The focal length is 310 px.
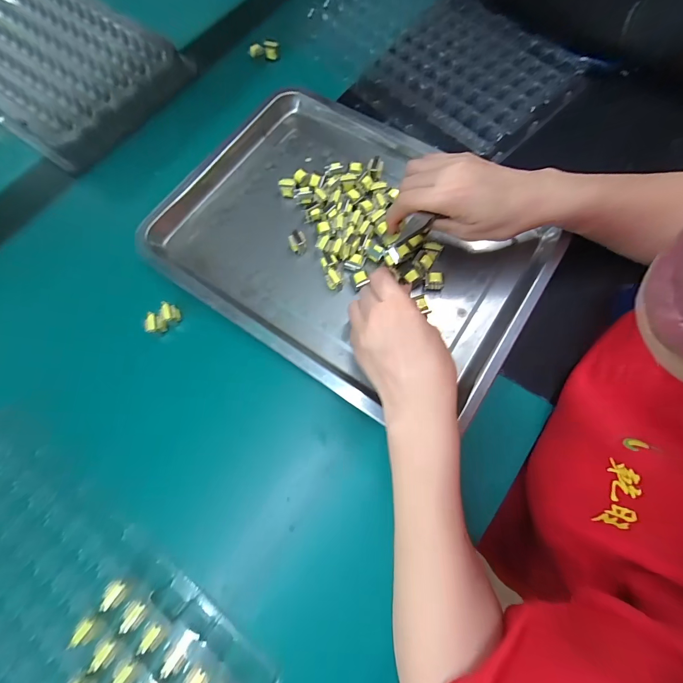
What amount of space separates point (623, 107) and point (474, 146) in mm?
211

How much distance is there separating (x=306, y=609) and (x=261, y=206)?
425 millimetres

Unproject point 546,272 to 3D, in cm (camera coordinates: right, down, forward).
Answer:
(20.5, -6.9, 31.5)

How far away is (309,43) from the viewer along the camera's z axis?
431 mm

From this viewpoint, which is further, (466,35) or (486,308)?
(466,35)

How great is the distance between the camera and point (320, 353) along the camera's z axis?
12.32 inches

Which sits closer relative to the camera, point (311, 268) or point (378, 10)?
point (311, 268)

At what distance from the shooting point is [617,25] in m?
0.384

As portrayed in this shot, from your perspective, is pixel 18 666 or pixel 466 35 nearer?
pixel 18 666

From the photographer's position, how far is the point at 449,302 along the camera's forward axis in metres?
0.328

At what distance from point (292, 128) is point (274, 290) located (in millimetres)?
219

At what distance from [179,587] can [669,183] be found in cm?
55.6

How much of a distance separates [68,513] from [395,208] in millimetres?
401

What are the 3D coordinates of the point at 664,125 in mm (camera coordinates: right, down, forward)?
(399, -266, 388)

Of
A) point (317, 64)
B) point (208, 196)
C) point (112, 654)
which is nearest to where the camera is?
point (112, 654)

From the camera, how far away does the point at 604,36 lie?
1.280 feet

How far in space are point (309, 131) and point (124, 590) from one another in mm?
501

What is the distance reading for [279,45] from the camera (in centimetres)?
42.5

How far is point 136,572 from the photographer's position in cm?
25.9

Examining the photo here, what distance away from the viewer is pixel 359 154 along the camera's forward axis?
38.8cm

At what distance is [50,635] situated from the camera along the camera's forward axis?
248mm

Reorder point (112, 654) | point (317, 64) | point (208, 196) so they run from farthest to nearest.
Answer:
point (317, 64) → point (208, 196) → point (112, 654)

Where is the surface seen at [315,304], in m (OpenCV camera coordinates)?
(-0.028, -0.040, 0.335)
